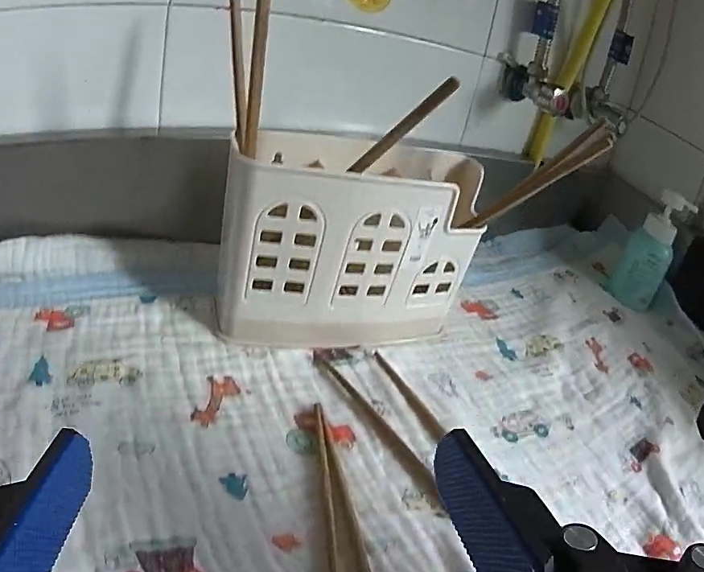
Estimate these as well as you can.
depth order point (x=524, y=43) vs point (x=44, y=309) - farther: point (x=524, y=43)
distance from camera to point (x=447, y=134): 53 centimeters
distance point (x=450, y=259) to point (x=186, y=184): 23 centimeters
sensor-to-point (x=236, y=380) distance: 32 centimeters
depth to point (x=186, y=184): 40 centimeters
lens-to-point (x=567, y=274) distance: 60 centimeters
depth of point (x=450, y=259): 37 centimeters
